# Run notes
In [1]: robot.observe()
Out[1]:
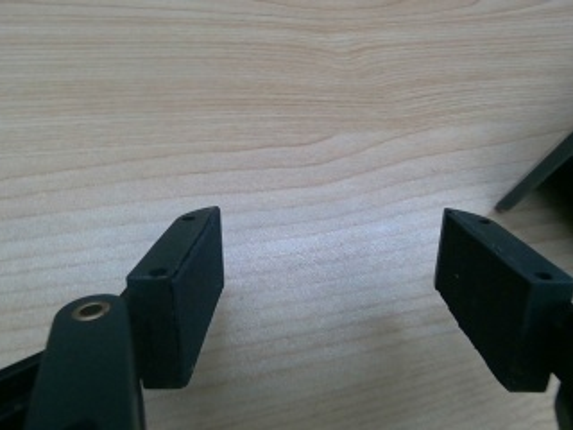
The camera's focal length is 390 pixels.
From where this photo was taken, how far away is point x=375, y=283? ~4.9 inches
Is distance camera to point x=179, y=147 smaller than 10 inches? yep
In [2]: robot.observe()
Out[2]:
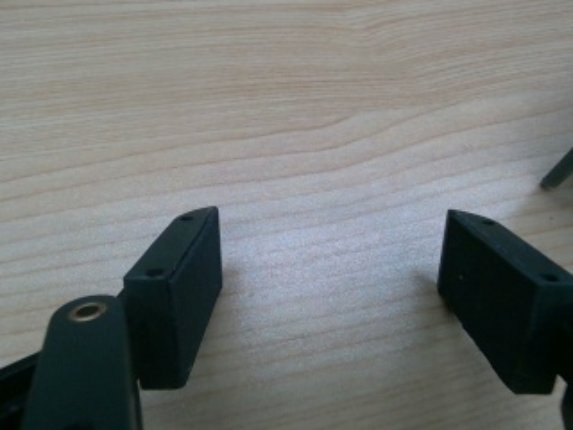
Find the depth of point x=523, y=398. ~3.6 inches
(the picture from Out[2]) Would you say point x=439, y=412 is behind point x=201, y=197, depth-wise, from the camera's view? nope
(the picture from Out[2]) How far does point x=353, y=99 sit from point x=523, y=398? ~4.2 inches
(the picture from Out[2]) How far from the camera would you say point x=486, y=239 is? ~3.0 inches
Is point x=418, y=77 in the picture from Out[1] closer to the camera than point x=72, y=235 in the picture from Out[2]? nope
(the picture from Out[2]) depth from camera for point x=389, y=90 ~5.8 inches
